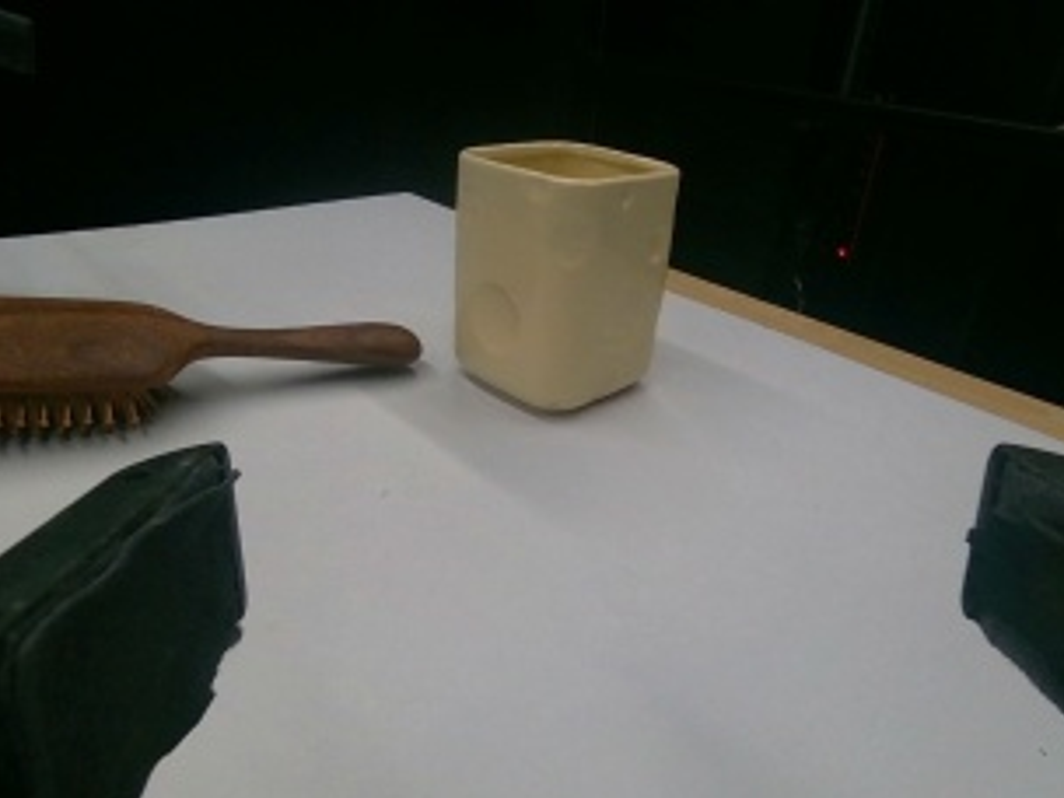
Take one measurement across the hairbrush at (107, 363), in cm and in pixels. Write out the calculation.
Real size ≈ 5.4 cm
Edge pixels: (105, 430), (109, 304)
Apparent size = √((109 − 105)² + (430 − 304)²) = 126 px
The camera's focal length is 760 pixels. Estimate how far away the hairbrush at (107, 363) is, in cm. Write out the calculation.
Distance = focal length × real size / apparent size = 760 × 5.4 / 126 = 32.6 cm
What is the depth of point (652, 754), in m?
0.204
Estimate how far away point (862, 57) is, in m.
1.757
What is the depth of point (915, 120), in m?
1.054
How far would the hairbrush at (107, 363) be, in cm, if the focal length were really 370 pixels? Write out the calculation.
Distance = focal length × real size / apparent size = 370 × 5.4 / 126 = 15.9 cm
